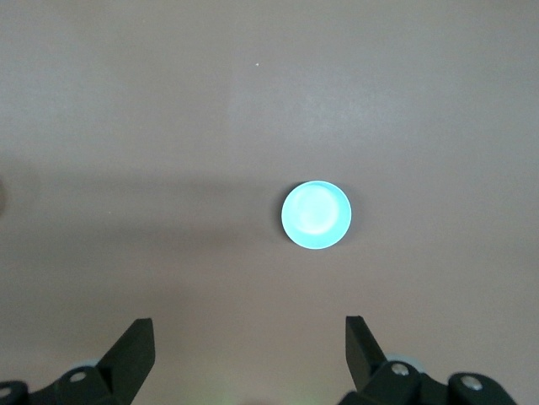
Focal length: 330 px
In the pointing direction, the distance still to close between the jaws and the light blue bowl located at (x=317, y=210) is 0.426 m.
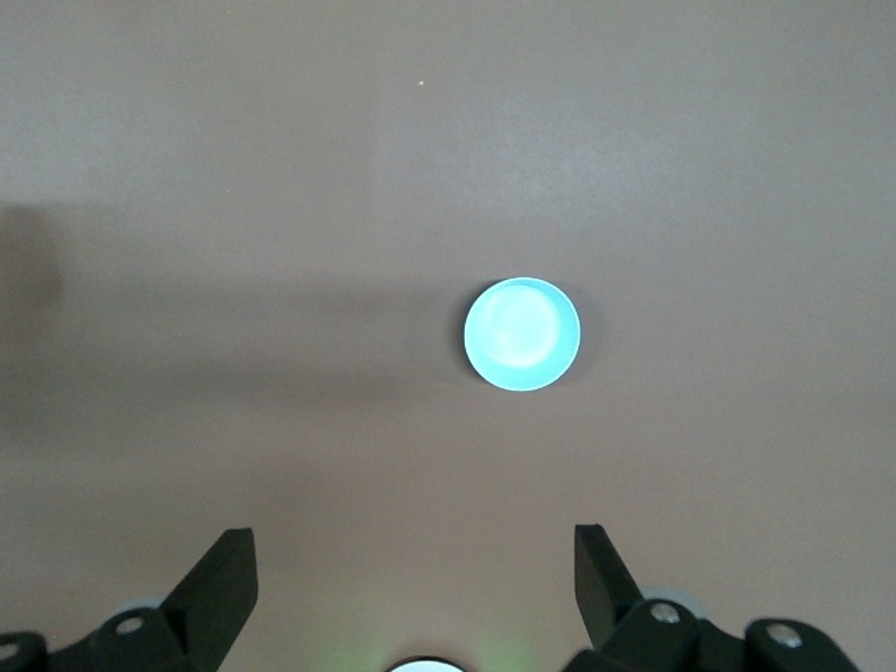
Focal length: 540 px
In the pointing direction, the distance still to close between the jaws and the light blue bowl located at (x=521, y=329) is 0.428 m.
